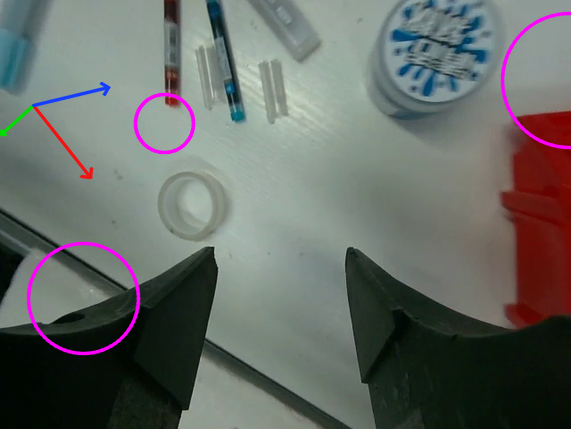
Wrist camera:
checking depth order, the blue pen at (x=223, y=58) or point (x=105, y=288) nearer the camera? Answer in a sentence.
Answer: The nearer one is the blue pen at (x=223, y=58).
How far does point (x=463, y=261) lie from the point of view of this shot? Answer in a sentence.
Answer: Point (x=463, y=261) sits about 268 millimetres away.
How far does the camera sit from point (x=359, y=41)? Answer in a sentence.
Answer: I'd say 251 millimetres.
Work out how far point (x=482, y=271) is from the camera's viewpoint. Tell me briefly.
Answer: 268 millimetres.
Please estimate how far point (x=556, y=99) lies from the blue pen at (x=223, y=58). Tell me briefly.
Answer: About 240 millimetres.
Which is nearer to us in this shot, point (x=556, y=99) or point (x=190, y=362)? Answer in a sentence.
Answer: Point (x=190, y=362) is closest.
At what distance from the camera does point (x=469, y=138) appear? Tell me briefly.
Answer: About 254 millimetres.
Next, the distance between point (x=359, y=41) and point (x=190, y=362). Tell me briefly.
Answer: ~234 millimetres
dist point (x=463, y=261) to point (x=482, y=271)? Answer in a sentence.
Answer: It comes to 17 millimetres.
